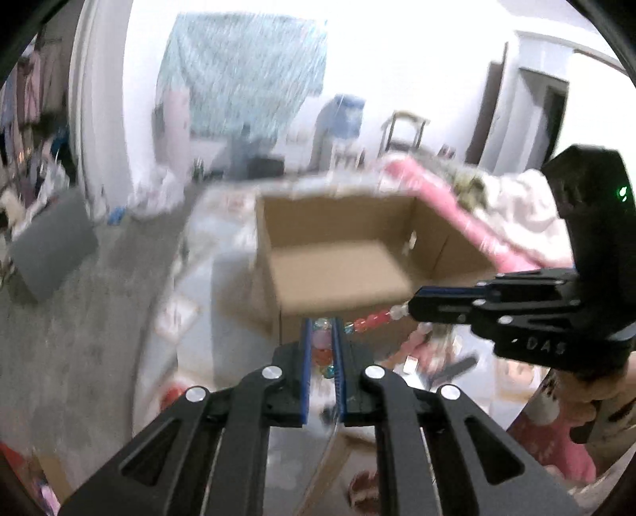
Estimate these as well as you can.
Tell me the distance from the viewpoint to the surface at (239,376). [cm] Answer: 25 cm
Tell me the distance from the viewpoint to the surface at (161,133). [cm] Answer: 142 cm
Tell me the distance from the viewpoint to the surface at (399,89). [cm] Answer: 168 cm
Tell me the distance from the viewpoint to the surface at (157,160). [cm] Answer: 155 cm
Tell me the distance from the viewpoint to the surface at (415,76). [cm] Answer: 160 cm
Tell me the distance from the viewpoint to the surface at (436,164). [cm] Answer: 80 cm
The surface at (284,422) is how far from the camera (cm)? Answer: 6 cm
